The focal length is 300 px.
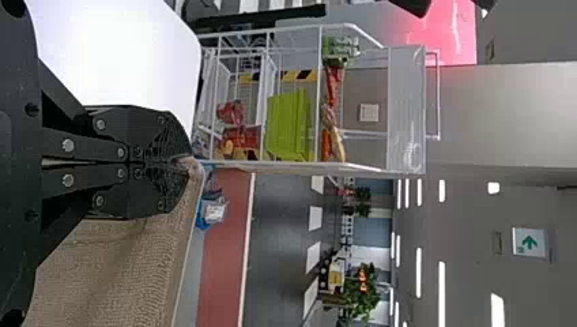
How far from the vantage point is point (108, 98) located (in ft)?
1.31

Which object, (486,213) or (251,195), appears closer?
(251,195)

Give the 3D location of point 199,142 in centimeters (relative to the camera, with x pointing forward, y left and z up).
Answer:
(167.0, 50.6, 11.2)

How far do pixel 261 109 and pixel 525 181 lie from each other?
210.8 centimetres

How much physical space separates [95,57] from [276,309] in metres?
4.41

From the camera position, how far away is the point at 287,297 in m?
4.80

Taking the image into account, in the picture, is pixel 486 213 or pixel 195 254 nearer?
pixel 195 254

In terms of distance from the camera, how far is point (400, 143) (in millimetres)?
1542

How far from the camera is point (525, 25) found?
3.00 m

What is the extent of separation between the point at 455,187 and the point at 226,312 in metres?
4.32

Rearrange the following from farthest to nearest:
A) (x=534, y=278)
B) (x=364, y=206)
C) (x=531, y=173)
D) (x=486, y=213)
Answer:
(x=364, y=206)
(x=486, y=213)
(x=534, y=278)
(x=531, y=173)

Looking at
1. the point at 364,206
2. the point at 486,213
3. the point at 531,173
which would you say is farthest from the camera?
the point at 364,206

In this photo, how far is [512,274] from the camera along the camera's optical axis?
307.2cm

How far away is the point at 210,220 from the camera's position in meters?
2.08

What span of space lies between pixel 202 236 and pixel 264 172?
0.95m

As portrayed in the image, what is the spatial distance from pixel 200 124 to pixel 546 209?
2934 mm

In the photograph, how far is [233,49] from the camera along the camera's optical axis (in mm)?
2066

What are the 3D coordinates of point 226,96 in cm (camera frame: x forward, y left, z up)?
(233.7, 49.2, 52.4)

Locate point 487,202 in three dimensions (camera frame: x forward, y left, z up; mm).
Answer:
(3729, -2543, -513)

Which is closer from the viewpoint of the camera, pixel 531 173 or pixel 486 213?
pixel 531 173

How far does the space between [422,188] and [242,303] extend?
6307 millimetres

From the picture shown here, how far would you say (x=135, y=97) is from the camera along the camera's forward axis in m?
0.45

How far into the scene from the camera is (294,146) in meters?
1.44
